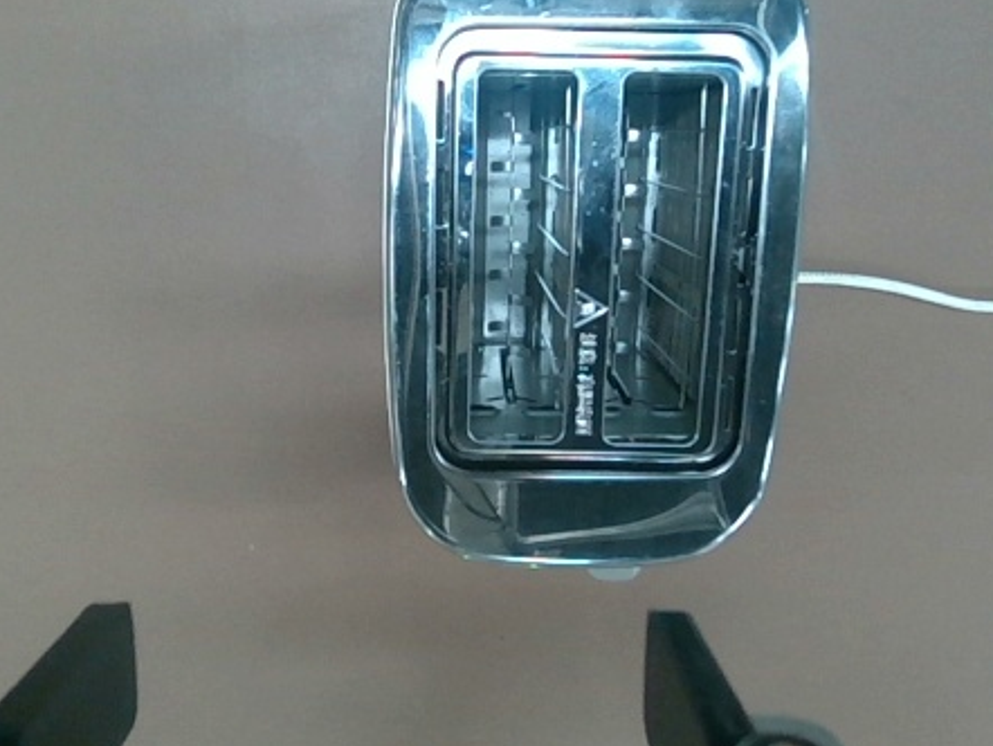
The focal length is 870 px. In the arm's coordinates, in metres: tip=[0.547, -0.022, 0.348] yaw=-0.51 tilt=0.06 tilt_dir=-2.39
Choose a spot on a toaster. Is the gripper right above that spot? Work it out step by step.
Toaster: at (596, 322)
Spot straight below the gripper: (430, 392)
Offset right in the image ≈ 0.062 m
Offset up in the image ≈ 0.027 m
Image right, in the arm's axes = (cos(yaw), sin(yaw)) = (cos(-0.51), sin(-0.51)) = (0.873, -0.488)
Image up, in the arm's axes = (-sin(yaw), cos(yaw)) = (0.488, 0.873)
Move = offset right × image right + offset up × image up = 0.062 × (0.873, -0.488) + 0.027 × (0.488, 0.873) = (0.067, -0.007) m
Target = tip + move = (0.547, -0.022) + (0.067, -0.007) = (0.614, -0.029) m
Length of the move = √(0.067² + (-0.007)²) = 0.067 m
Lined up (within 0.02 m)? 0.067 ≥ 0.02, so no
